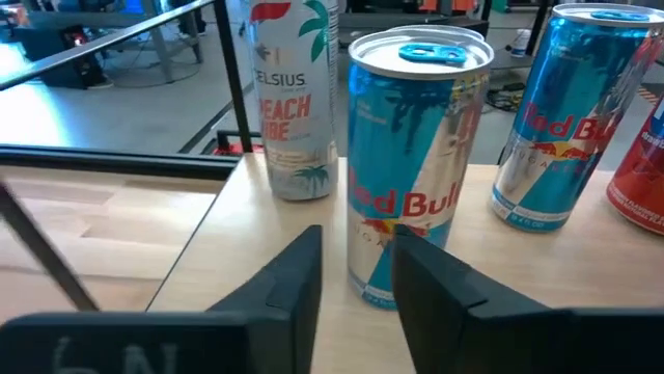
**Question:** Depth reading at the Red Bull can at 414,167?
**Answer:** Approximately 5.1 inches.

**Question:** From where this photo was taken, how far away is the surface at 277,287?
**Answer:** Approximately 2.6 inches.

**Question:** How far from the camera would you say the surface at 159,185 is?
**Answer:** Approximately 14.1 inches.

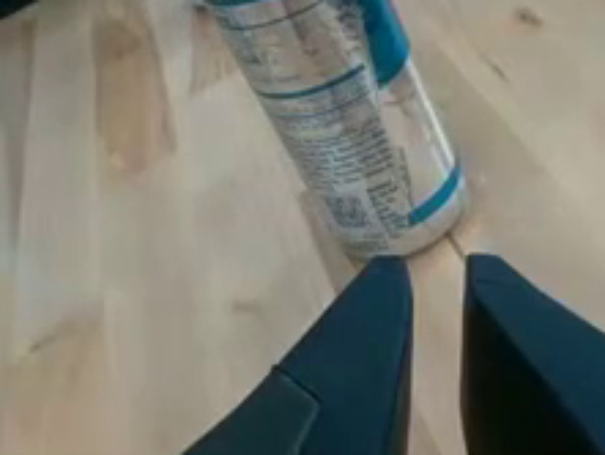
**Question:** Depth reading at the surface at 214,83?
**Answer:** Approximately 18.1 inches.

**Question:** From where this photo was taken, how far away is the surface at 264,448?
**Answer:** Approximately 2.5 inches.

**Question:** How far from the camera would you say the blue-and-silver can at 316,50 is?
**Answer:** Approximately 10.3 inches.

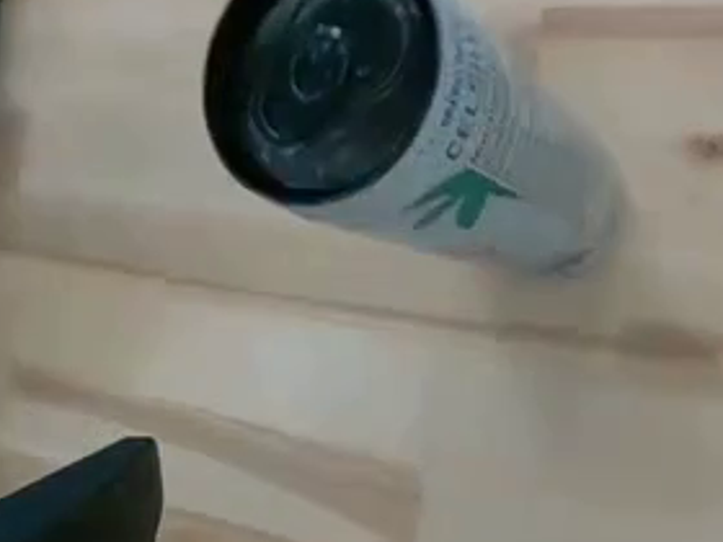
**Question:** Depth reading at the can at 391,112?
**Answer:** Approximately 6.3 inches.

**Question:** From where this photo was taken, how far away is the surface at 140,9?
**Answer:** Approximately 16.0 inches.

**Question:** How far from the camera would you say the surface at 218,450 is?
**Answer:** Approximately 14.1 inches.

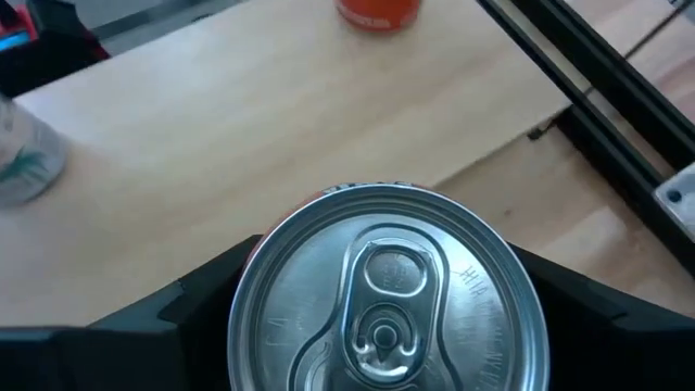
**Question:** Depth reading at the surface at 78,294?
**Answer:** Approximately 7.7 inches.

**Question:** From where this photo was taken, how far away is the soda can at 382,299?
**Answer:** Approximately 2.9 inches.

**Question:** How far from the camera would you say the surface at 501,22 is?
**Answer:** Approximately 12.2 inches.

